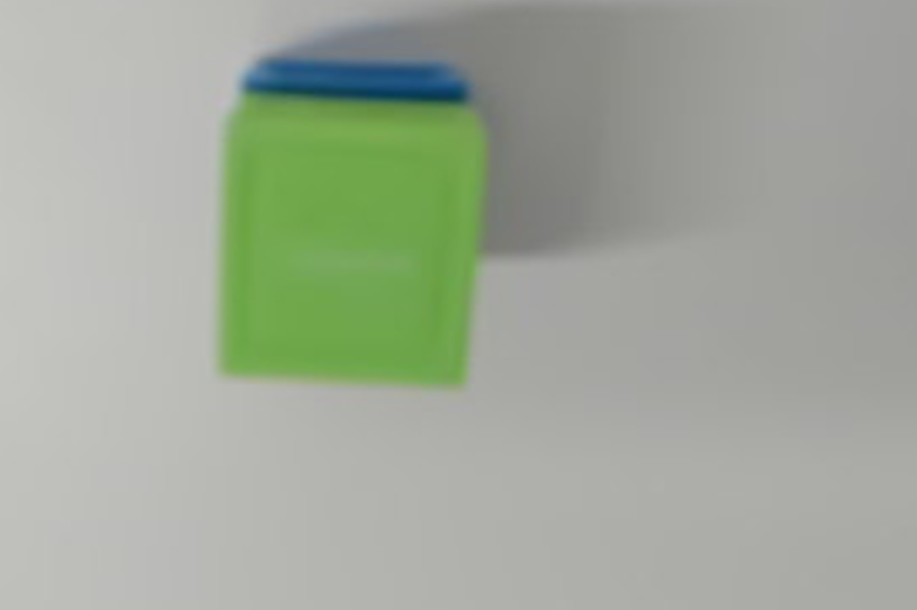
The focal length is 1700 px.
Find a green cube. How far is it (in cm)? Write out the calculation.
Pixel: (355, 200)
Edges: (345, 380), (358, 104)
Size in the image = sqrt((358 - 345)**2 + (380 - 104)**2) = 276 px
True size ~ 5.8 cm
Depth = focal length * true size / size in the image = 1700 * 5.8 / 276 = 35.7 cm
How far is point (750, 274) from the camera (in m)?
0.463
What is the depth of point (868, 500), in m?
0.480
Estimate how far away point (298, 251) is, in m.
0.356
